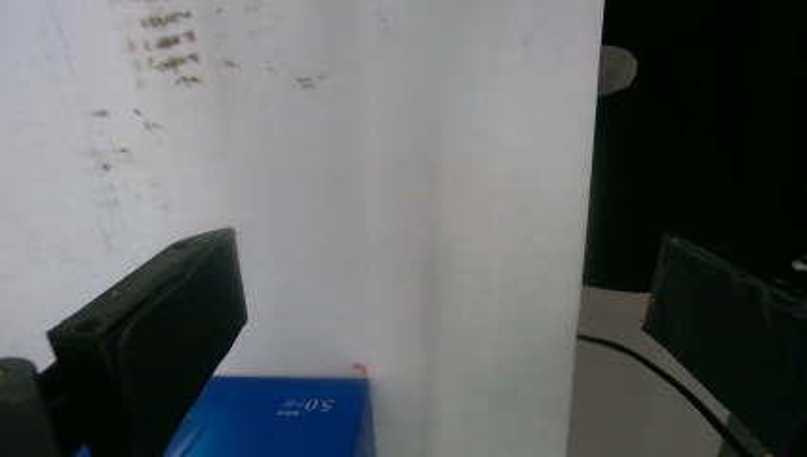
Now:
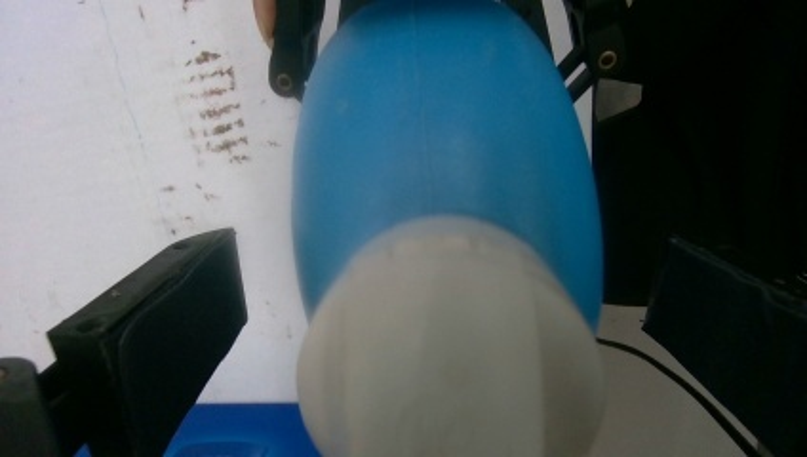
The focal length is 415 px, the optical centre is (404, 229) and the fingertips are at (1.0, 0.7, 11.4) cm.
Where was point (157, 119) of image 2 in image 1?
[86, 23]
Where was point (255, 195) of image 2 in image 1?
[207, 126]
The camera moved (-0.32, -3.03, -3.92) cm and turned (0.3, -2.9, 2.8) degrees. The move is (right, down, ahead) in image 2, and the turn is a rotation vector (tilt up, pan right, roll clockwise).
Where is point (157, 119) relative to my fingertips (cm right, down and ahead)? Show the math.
In image 1: (86, 23)
Lens distortion: small
Corrected for the turn = (86, 23) rotated by (-0.3, 2.9, -2.8) degrees = (110, 48)
Disparity in y = 48 - 119 = -71 px
Pixels from centre = 48 - 229 = -181 px
Depth = (focal length * move down - pixels from centre * move ahead) / disparity = (415 * (-3.03) - (-181) * (-3.92)) / (-71) = (-1257.45 - 709.52) / (-71) = -1966.97 / (-71) = 27.7 cm
Right of the camera: about -16.7 cm
Down from the camera: about -7.4 cm
Offset = (right, down, depth) - fingertips = (-16.7, -7.4, 27.7) - (1.0, 0.7, 11.4) = (-17.7, -8.1, 16.3) cm
Would closing now pinch that exact spot? no
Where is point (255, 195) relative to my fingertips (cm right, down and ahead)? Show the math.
In image 1: (207, 126)
Lens distortion: small
Corrected for the turn = (207, 126) rotated by (-0.3, 2.9, -2.8) degrees = (228, 140)
Disparity in y = 140 - 195 = -55 px
Pixels from centre = 140 - 229 = -89 px
Depth = (focal length * move down - pixels from centre * move ahead) / disparity = (415 * (-3.03) - (-89) * (-3.92)) / (-55) = (-1257.45 - 348.88) / (-55) = -1606.33 / (-55) = 29.2 cm
Right of the camera = (x - centre x) * depth / focal length = (255 - 404) * 29.2 / 415 = -10.5 cm
Down from the camera = (y - centre y) * depth / focal length = (195 - 229) * 29.2 / 415 = -2.4 cm
Offset = (right, down, depth) - fingertips = (-10.5, -2.4, 29.2) - (1.0, 0.7, 11.4) = (-11.5, -3.1, 17.8) cm
Would closing now pinch that exact spot? no
